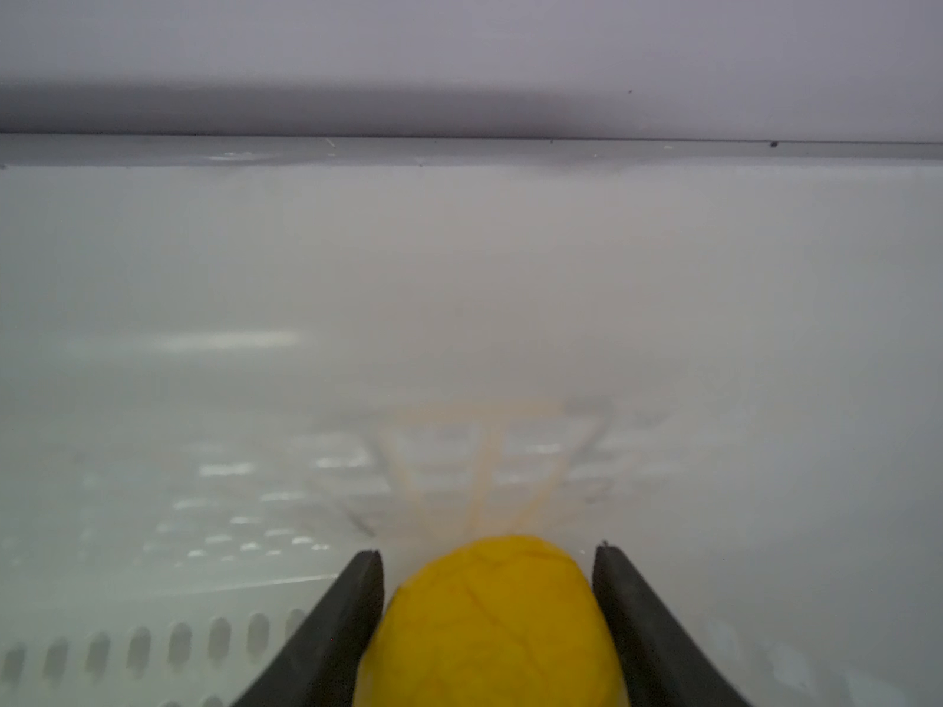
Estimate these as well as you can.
range to the yellow round fruit seen at (493, 631) from gripper tips: 2.1 centimetres
